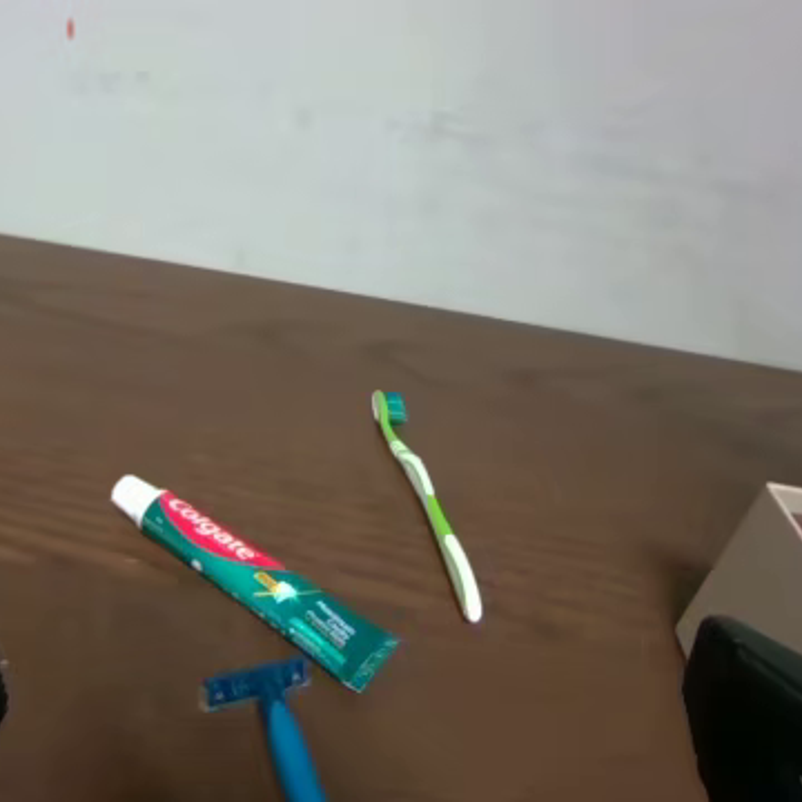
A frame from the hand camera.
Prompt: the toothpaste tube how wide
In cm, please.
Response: 2.2 centimeters.

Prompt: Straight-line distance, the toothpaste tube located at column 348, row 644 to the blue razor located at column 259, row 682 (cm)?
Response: 3.8 centimeters.

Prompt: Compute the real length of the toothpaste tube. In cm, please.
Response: 14.4 centimeters.

